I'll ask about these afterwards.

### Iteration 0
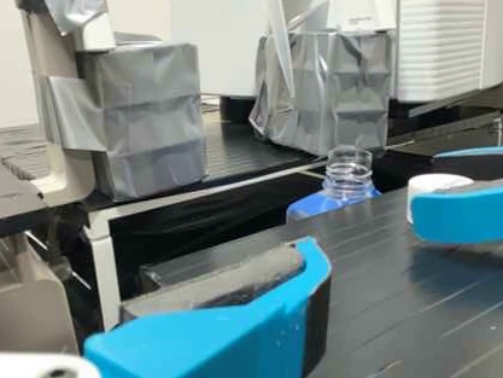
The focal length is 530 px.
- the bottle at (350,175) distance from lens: 0.405 metres
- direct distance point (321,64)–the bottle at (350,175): 0.126 metres
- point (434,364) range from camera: 0.196 metres

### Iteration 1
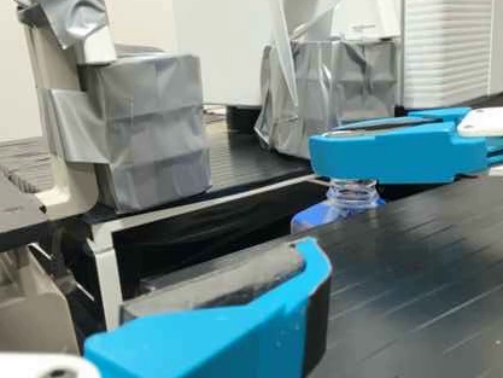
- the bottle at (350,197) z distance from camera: 0.399 metres
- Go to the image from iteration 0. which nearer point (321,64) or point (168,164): Point (168,164)
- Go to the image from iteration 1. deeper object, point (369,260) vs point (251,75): Point (251,75)
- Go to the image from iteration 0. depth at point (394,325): 0.222 metres
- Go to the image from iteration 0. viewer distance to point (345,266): 0.278 metres
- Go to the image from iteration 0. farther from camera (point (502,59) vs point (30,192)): Point (502,59)
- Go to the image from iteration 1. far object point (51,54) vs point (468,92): Point (468,92)
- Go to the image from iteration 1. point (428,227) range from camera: 0.333 metres
